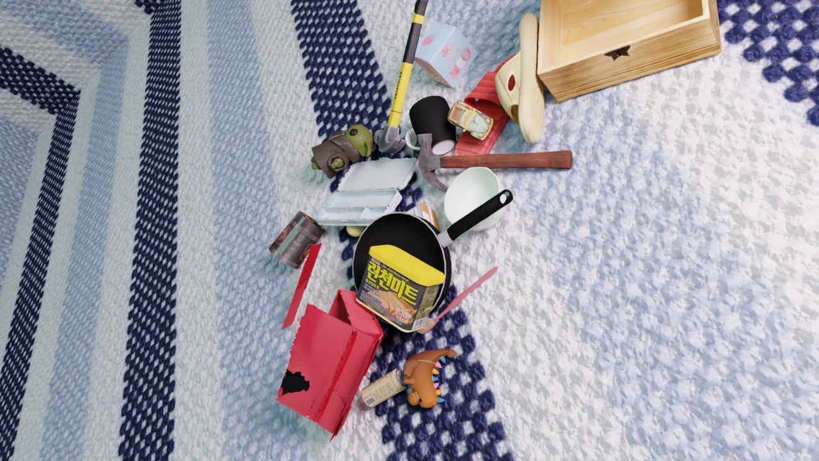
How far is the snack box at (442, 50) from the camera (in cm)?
125.5
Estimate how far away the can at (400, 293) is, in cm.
100.6
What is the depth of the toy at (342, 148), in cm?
133.8
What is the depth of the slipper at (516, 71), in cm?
106.5
